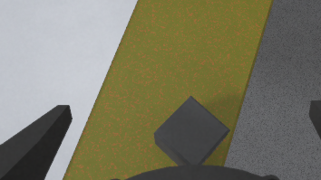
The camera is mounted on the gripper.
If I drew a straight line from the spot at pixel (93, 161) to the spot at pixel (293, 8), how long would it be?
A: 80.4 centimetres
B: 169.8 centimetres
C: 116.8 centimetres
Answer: C
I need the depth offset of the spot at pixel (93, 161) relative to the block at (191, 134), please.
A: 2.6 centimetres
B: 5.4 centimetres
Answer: A
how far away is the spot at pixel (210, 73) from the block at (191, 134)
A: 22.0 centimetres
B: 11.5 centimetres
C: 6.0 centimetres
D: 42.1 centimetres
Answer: C
